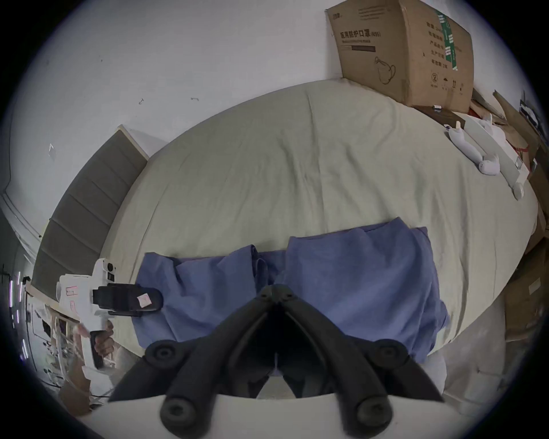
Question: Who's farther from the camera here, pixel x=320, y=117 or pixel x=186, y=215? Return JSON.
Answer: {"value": "pixel x=320, y=117"}

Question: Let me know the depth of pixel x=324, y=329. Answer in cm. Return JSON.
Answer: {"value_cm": 6}

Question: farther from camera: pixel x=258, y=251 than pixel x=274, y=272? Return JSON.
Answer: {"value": true}

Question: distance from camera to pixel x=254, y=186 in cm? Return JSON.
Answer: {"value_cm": 32}

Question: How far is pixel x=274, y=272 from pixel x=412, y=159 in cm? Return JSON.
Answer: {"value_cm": 34}

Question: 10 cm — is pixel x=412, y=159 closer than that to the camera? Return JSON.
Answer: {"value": false}

